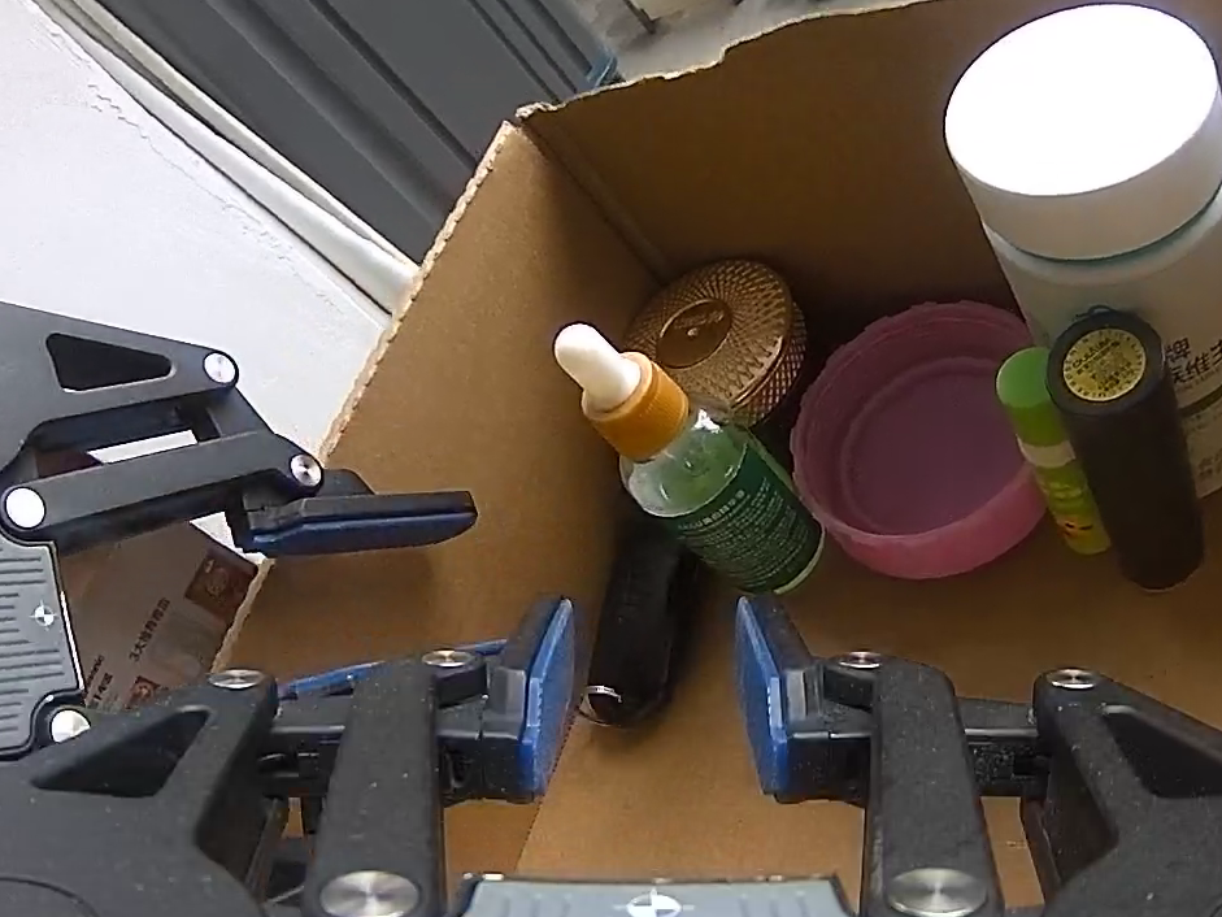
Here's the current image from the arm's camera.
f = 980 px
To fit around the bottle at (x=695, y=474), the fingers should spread 28 mm.
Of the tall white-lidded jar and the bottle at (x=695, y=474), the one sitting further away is the bottle.
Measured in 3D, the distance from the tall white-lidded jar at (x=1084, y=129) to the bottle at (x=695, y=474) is 117 mm.
